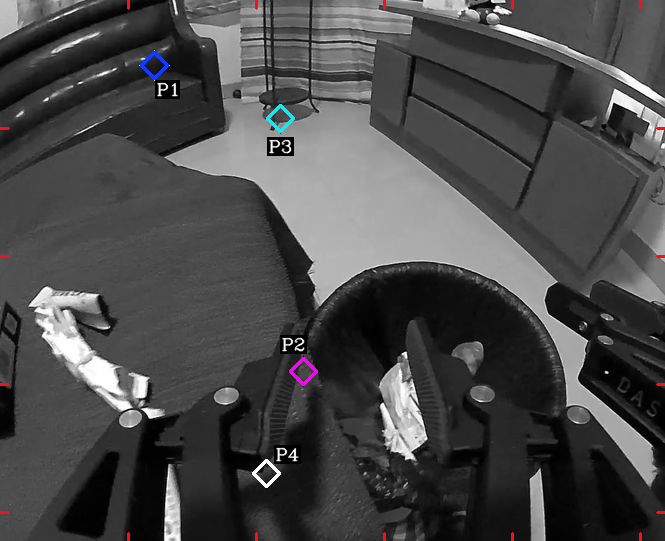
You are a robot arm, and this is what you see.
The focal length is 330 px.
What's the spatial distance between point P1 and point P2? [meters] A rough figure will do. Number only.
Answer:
2.01
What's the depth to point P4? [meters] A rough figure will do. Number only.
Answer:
0.12
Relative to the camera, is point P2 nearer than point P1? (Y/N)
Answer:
Y
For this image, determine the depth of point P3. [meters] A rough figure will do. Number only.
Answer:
1.71
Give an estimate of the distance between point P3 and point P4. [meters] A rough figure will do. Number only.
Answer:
1.86
